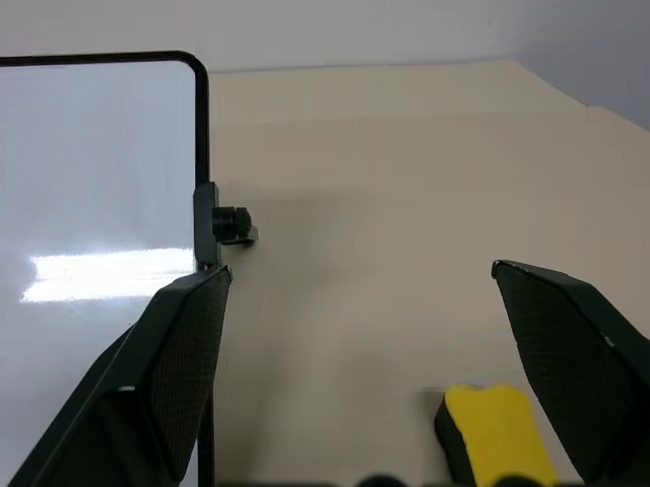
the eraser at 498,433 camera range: 0.159 metres
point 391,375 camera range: 0.191 metres
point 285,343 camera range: 0.195 metres
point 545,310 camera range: 0.081 metres
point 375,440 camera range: 0.171 metres
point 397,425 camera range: 0.176 metres
